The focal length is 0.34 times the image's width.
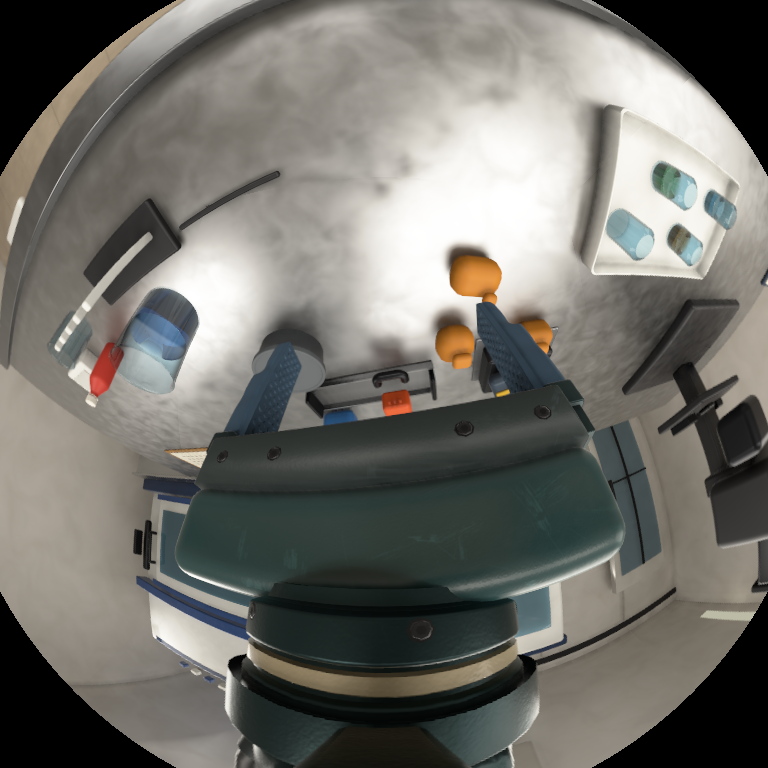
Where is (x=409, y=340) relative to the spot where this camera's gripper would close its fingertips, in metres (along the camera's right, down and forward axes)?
(0.045, -0.047, 0.300)

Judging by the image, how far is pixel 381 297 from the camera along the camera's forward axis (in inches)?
14.45

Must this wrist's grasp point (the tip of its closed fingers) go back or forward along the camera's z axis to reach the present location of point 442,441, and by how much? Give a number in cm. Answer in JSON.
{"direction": "back", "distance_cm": 9.2}

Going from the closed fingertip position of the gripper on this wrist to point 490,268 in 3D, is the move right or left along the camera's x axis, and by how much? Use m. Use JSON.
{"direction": "right", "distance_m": 0.134}

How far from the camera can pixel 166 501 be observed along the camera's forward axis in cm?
127.9

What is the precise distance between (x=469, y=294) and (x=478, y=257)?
51 mm

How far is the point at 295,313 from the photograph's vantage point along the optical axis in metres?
0.377

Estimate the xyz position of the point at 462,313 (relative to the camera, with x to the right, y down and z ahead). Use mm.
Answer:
(127, -114, 402)

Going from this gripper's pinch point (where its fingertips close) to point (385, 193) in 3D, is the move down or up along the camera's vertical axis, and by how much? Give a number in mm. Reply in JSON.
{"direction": "up", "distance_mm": 182}

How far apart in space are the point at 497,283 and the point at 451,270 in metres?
0.062

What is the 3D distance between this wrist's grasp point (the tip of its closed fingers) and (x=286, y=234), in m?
0.225

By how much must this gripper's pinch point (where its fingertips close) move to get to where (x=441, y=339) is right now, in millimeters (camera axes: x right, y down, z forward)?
(91, -41, 251)

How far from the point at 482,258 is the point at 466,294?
2.09 inches

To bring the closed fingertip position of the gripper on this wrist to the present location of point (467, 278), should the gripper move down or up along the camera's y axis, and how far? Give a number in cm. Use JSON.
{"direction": "up", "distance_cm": 10.1}

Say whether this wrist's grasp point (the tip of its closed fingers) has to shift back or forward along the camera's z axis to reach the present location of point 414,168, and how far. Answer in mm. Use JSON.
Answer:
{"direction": "forward", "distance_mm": 63}

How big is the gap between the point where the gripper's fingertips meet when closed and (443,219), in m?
0.217

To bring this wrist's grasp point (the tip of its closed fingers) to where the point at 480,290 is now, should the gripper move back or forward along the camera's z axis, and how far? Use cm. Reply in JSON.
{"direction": "forward", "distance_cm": 15.8}

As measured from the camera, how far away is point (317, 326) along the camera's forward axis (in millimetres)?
405

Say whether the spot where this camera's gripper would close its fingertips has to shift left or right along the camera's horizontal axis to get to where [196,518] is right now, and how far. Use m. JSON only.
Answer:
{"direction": "left", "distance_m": 0.050}

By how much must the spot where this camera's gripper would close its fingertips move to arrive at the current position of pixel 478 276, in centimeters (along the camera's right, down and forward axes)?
(11.7, -10.4, 14.2)
